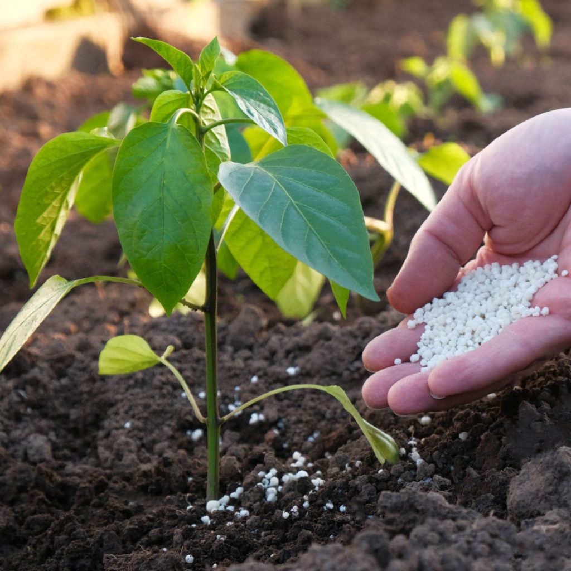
[INFO] the pile of white fertilizer granules observed depth: 527 mm
[INFO] the green leaf located at (162, 207) depth from viewpoint: 436 mm
[INFO] Distance (the pile of white fertilizer granules located at (478, 309), the plant stem located at (211, 373)): 125 mm
[INFO] lens-to-pixel (279, 344) distance: 651 mm
[INFO] the plant stem located at (211, 373) camera depth: 500 mm
[INFO] pixel (550, 402) depth: 498 mm
